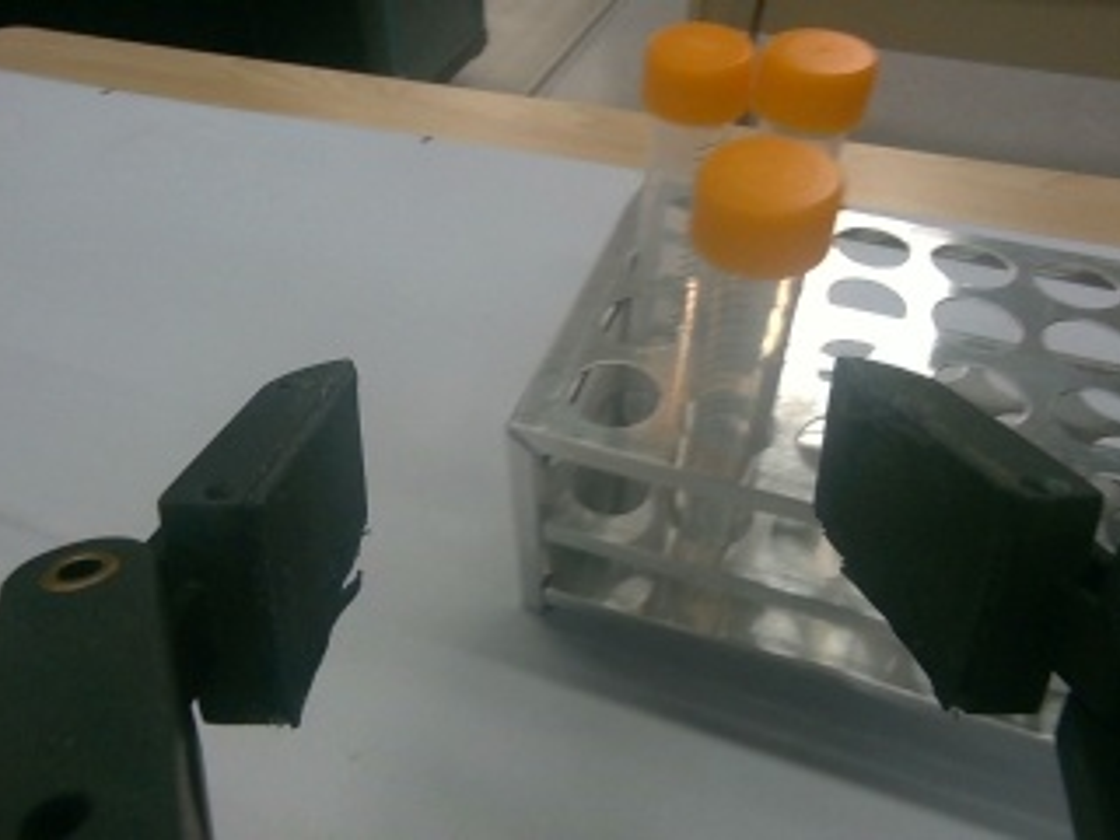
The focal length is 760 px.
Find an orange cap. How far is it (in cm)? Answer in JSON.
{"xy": [701, 54], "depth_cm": 14.2}
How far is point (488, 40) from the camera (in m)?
2.147
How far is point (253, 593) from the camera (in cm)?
6.9
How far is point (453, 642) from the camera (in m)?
0.199
